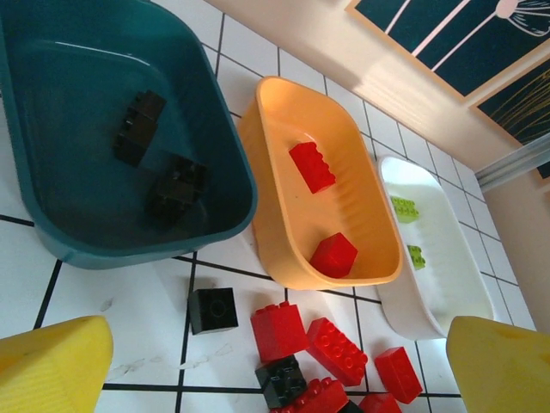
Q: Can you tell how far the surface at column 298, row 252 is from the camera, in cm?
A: 28.4 centimeters
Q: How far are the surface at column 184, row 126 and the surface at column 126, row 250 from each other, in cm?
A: 18.3 centimeters
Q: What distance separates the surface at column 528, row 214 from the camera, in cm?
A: 77.4 centimeters
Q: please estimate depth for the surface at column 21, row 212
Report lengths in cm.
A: 23.9 centimeters
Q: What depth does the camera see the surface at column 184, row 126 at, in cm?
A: 34.9 centimeters
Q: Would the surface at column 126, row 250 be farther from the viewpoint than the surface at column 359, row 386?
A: no
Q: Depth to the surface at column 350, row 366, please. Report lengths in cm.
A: 31.9 centimeters
